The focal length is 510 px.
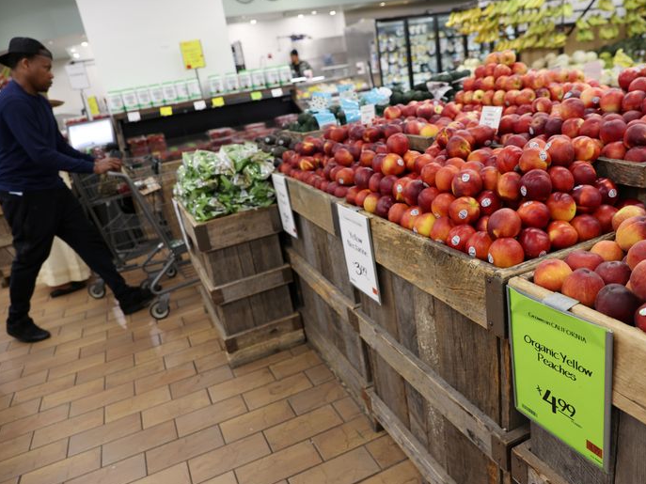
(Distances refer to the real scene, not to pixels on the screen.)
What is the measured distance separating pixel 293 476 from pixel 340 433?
1.03ft

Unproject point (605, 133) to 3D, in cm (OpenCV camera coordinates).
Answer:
(87, -33, 153)

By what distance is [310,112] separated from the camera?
3867mm

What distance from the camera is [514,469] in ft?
4.44

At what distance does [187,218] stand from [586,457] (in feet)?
8.42

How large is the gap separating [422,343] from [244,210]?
59.3 inches

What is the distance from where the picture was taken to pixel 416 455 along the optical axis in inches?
77.0

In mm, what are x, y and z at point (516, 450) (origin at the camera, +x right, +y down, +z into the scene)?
(518, 558, 1328)

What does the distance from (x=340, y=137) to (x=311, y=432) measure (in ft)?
5.01

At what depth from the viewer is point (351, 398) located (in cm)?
264

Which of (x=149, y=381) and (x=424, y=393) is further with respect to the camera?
(x=149, y=381)

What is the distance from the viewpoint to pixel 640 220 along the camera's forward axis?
1.16 metres

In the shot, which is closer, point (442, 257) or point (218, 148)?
point (442, 257)

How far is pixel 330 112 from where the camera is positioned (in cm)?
373

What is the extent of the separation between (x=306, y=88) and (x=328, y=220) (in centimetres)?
675

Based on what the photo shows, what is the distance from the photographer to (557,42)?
4985 millimetres

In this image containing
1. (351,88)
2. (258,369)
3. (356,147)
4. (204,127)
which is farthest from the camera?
(204,127)

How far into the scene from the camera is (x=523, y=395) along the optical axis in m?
1.24

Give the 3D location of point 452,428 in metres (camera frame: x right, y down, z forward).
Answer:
(0.44, 0.63, 1.68)

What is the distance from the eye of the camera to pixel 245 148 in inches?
123

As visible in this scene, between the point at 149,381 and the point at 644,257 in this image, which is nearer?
the point at 644,257

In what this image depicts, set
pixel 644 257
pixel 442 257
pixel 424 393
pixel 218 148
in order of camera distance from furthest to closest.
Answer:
pixel 218 148 > pixel 424 393 > pixel 442 257 > pixel 644 257

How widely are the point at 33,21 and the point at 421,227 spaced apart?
1033 cm
